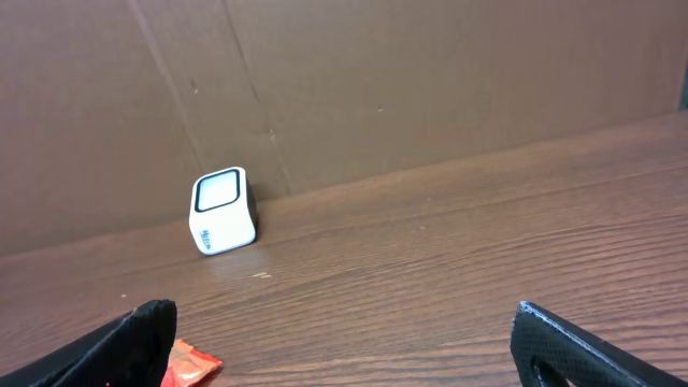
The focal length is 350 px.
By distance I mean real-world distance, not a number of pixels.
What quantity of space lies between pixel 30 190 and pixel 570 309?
3.019 feet

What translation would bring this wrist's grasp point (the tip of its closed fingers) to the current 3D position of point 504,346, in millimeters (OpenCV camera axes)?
(131, 89, 182)

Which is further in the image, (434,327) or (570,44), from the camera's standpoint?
(570,44)

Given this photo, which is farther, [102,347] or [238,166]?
[238,166]

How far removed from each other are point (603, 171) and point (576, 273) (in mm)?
220

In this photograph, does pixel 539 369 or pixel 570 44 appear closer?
pixel 539 369

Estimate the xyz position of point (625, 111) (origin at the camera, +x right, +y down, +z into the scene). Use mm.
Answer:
(470, -134, 571)

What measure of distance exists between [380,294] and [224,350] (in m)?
0.17

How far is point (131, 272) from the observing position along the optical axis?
545 mm

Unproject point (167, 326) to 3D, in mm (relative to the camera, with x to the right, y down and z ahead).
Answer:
(-46, 36, 93)

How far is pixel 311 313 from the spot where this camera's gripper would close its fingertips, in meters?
0.29

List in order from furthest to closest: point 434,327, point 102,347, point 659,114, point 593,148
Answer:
point 659,114 > point 593,148 > point 434,327 > point 102,347

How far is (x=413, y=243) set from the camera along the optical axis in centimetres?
42.9

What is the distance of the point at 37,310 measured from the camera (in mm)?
517

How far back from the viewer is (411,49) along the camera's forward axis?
54.7cm

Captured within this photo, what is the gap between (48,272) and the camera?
62.6 centimetres

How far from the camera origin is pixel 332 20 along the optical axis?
0.54 metres

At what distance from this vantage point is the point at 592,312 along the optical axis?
0.28 meters

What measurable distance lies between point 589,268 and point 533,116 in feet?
1.10

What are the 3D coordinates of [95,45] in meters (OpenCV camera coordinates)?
(-0.405, -0.241, 0.569)

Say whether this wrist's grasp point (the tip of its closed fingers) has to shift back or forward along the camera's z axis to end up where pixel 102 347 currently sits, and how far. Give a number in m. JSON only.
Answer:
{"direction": "back", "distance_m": 0.026}

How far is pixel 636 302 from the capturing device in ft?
0.92

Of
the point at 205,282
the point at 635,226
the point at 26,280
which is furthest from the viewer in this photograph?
the point at 26,280

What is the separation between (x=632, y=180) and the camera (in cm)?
43.1

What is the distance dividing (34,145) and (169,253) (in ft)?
1.18

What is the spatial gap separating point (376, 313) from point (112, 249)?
0.55 metres

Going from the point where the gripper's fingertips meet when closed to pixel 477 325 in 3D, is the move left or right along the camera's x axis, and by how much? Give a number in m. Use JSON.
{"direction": "right", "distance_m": 0.119}
